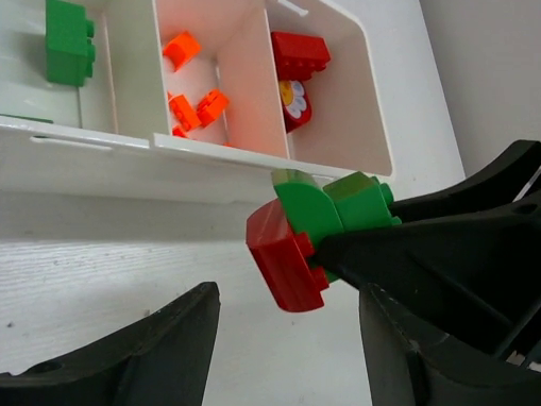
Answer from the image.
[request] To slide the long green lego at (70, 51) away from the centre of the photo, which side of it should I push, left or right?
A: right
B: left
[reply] A: right
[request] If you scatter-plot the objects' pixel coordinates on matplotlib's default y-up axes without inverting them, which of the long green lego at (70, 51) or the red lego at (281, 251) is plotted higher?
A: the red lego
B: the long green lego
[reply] A: the red lego
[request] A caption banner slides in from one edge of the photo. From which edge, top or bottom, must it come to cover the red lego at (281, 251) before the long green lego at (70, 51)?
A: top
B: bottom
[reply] B: bottom
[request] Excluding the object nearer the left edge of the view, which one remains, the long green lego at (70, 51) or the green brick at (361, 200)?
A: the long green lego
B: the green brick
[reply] B: the green brick
